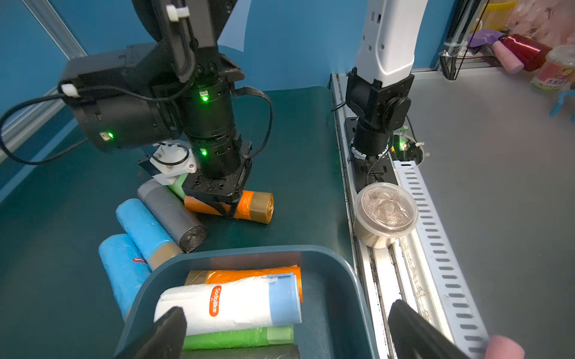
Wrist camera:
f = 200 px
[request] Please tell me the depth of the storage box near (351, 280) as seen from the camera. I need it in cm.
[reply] 21.1
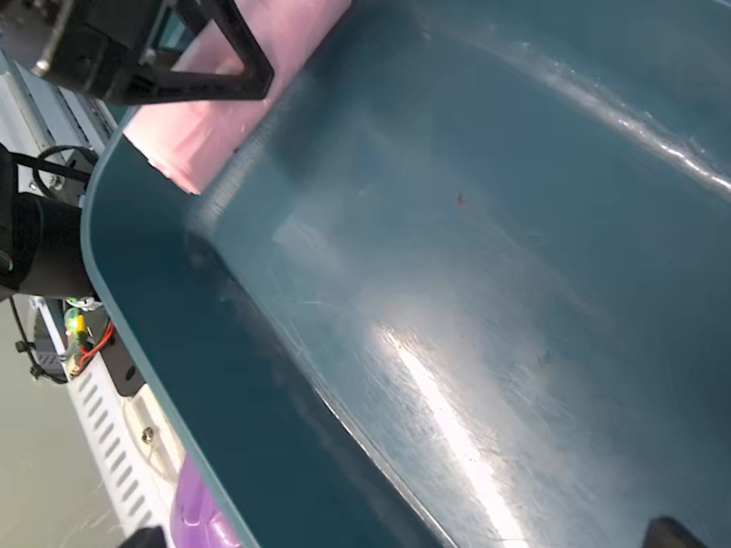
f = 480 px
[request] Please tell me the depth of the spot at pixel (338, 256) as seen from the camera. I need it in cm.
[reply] 28.1
